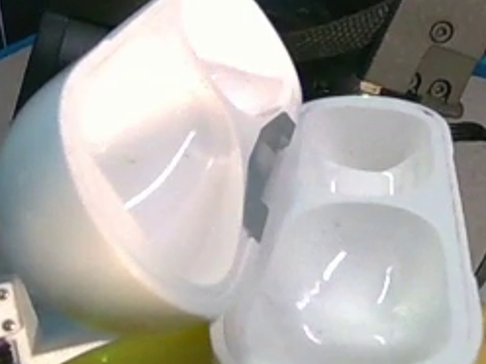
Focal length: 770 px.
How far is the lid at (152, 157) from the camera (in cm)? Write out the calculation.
Actual size ≈ 2.2 cm
Edge pixels: (77, 65), (246, 271)
Apparent size = sqrt((246 - 77)^2 + (271 - 65)^2) = 266 px
Depth = focal length * actual size / apparent size = 770 * 2.2 / 266 = 6.4 cm
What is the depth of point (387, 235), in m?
0.07
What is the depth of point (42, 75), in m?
0.20
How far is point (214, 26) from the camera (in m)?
0.08
